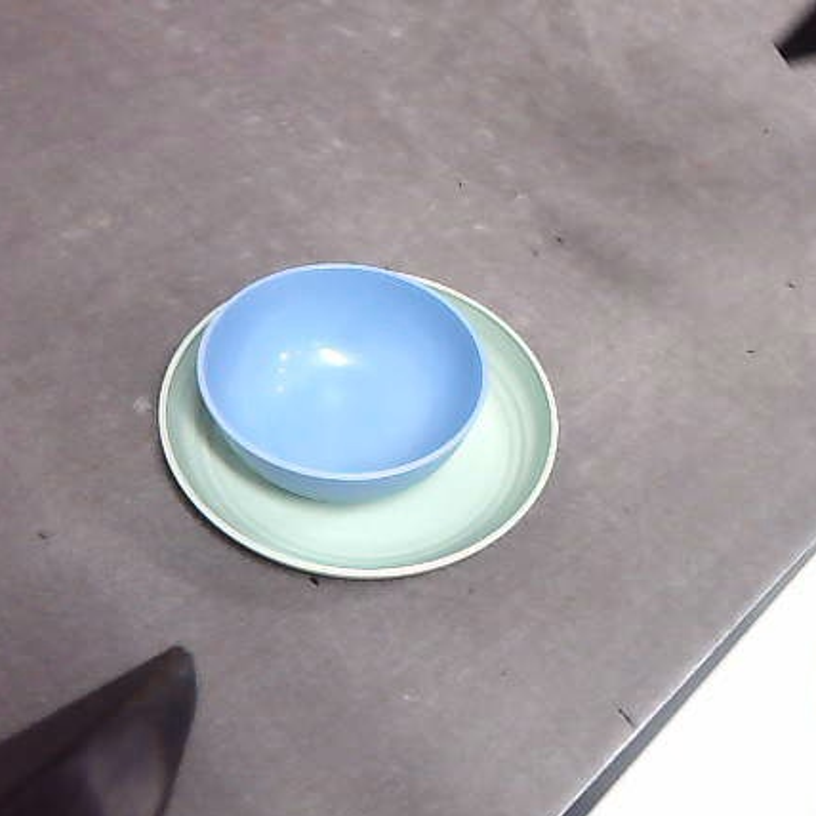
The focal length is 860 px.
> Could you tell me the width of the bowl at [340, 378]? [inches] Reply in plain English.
To fit around the bowl at [340, 378], the fingers should spread 5.5 inches.
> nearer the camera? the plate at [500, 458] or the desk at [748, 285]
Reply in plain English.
In the depth comparison of the plate at [500, 458] and the desk at [748, 285], the closer one is the plate.
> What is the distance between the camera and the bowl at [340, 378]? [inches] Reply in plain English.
The bowl at [340, 378] lies at roughly 18.6 inches from the camera.
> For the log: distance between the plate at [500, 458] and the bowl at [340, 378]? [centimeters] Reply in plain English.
The plate at [500, 458] and the bowl at [340, 378] are 9.9 centimeters apart.
